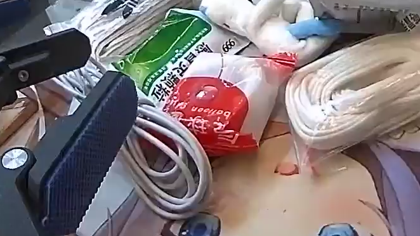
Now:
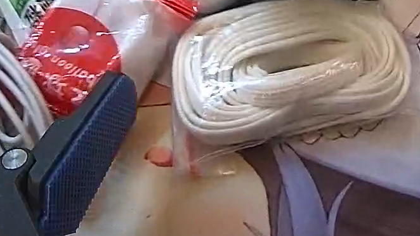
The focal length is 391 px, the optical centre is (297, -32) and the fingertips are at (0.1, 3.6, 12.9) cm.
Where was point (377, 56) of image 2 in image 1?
out of view
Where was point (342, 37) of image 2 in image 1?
[404, 59]
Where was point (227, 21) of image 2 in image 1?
[319, 66]
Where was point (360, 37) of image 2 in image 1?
[417, 56]
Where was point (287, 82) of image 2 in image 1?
[370, 92]
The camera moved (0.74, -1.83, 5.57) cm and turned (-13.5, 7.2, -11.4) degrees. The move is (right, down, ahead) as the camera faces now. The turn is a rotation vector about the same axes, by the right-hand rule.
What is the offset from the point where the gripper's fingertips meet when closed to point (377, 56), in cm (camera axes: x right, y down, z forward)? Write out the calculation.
In image 1: out of view, so can't triangulate
Estimated depth ≈ 13.5 cm
Right of the camera ≈ 2.9 cm
Down from the camera ≈ 3.1 cm
Offset = (right, down, depth) - fingertips = (2.9, 3.1, 13.5) - (0.1, 3.6, 12.9) = (2.8, -0.5, 0.6) cm
Between the fingers? maybe
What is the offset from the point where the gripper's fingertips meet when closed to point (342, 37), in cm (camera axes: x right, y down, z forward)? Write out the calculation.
In image 1: (404, 59)
Lens distortion: small
Corrected for the turn = (404, 59) rotated by (13.5, -7.2, 11.4) degrees = (340, -22)
Shift in y = -22 - 37 = -59 px
Pixels from centre = -22 - (-32) = 10 px
Depth = (focal length · move down - pixels from centre · move ahead) / shift = (391 · (-1.83) - 10 · 5.57) / (-59) = (-715.53 - 55.7) / (-59) = -771.23 / (-59) = 13.1 cm
Right of the camera = (x - centre x) · depth / focal length = (342 - 297) · 13.1 / 391 = 1.5 cm
Down from the camera = (y - centre y) · depth / focal length = (37 - (-32)) · 13.1 / 391 = 2.3 cm
Offset = (right, down, depth) - fingertips = (1.5, 2.3, 13.1) - (0.1, 3.6, 12.9) = (1.4, -1.3, 0.2) cm
Between the fingers? maybe
